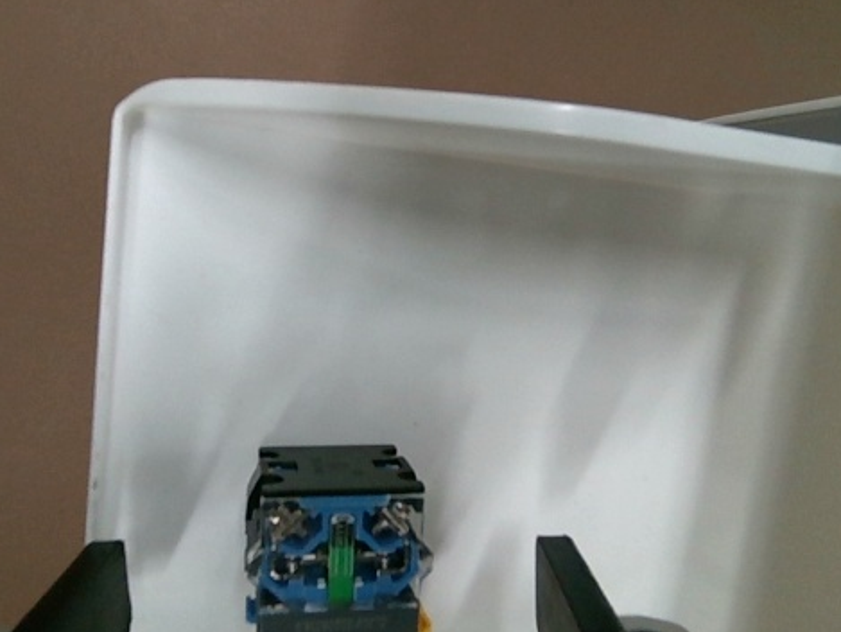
What planar nudge makes the fingers point straight at the button at (x=334, y=625)? (in centimeters)
=> right by 0.2cm, then down by 0.2cm
